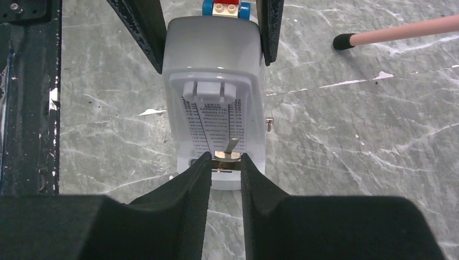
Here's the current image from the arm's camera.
[INFO] the pink pole left or right of hand: right
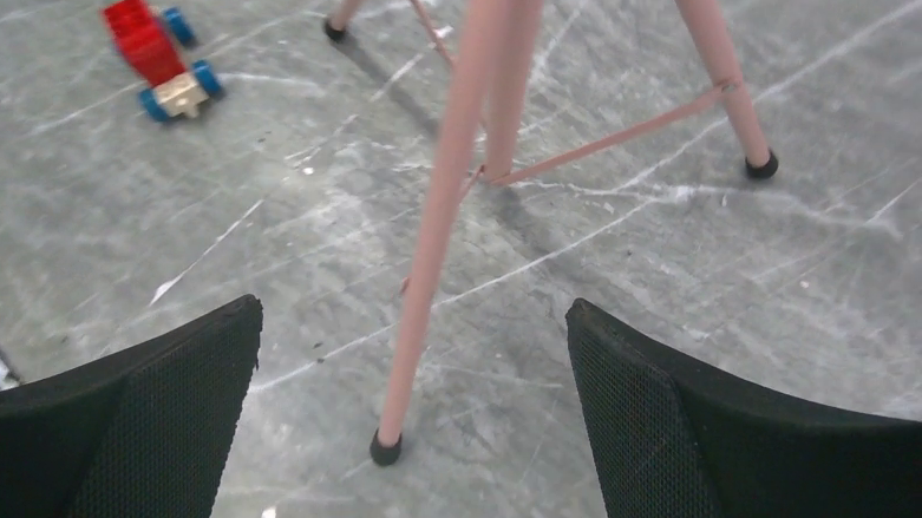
[INFO] the pink pole at (x=510, y=79) left or right of hand: right
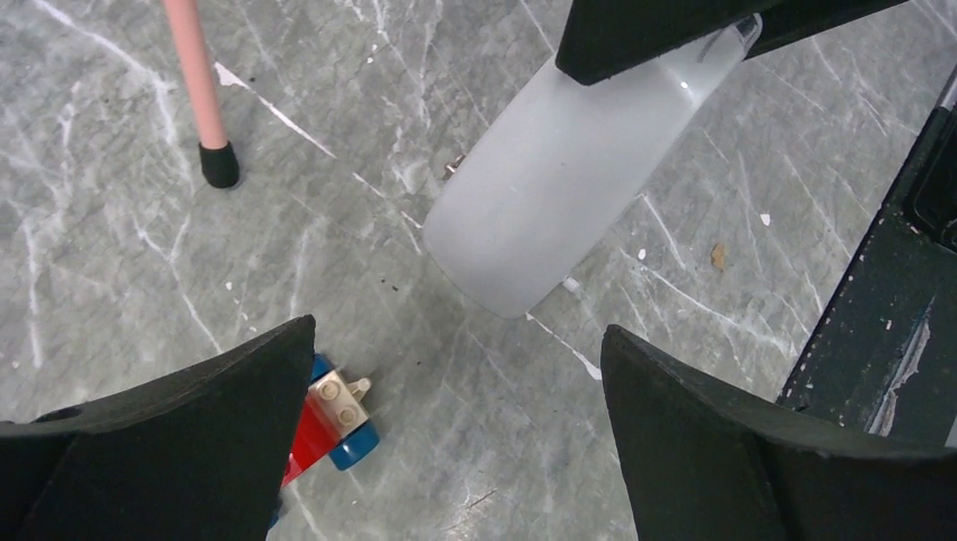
[INFO] the pink pole left or right of hand: left
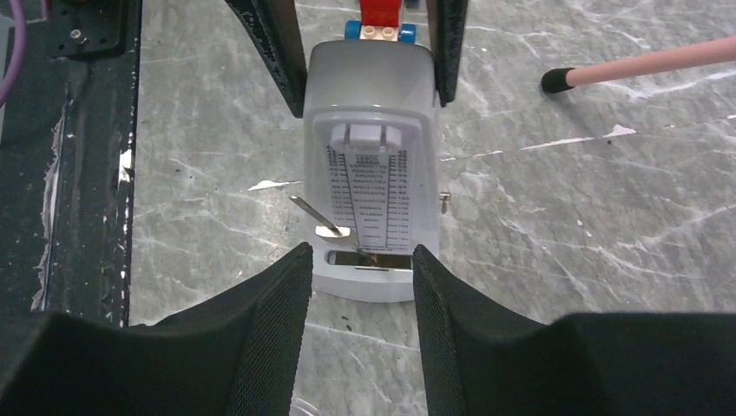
[INFO] the pink pole left or right of hand: right
